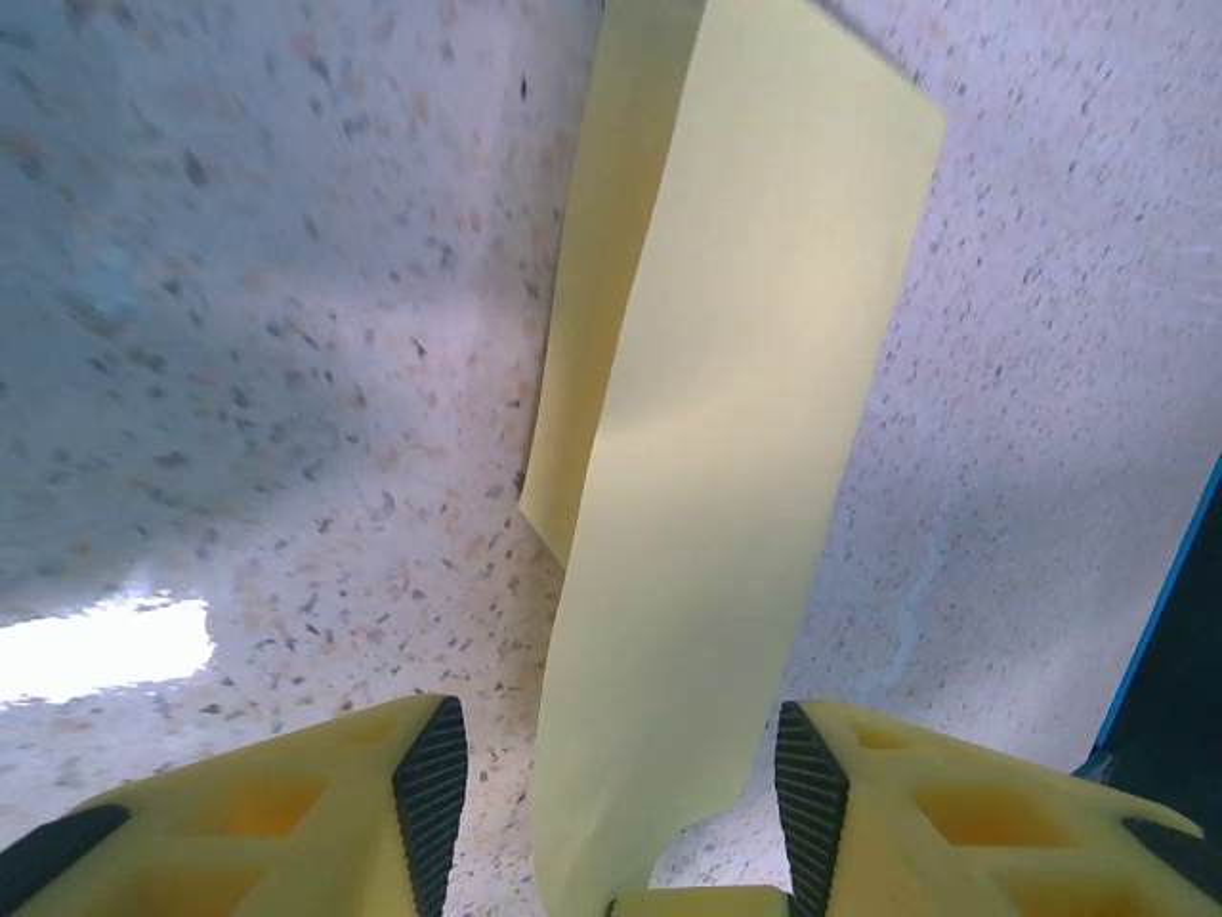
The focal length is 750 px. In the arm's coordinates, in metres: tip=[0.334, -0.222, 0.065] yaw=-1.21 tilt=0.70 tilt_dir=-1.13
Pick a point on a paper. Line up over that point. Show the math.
Paper: at (749, 287)
Where the gripper would land: (420, 552)
Gap right in the picture ≈ 0.071 m
Gap up in the picture ≈ 0.038 m
Picture right, in the arm's axes = (cos(yaw), sin(yaw)) = (cos(-1.21), sin(-1.21)) = (0.353, -0.936)
Picture up, in the arm's axes = (-sin(yaw), cos(yaw)) = (0.936, 0.353)
Move = gap right * picture right + gap up * picture up = 0.071 * (0.353, -0.936) + 0.038 * (0.936, 0.353) = (0.061, -0.053) m
Target = tip + move = (0.334, -0.222) + (0.061, -0.053) = (0.395, -0.275) m
Distance to move = sqrt(0.061^2 + (-0.053)^2) = 0.081 m
Lined up before moving (within 0.02 m)? 0.081 >= 0.02, so no
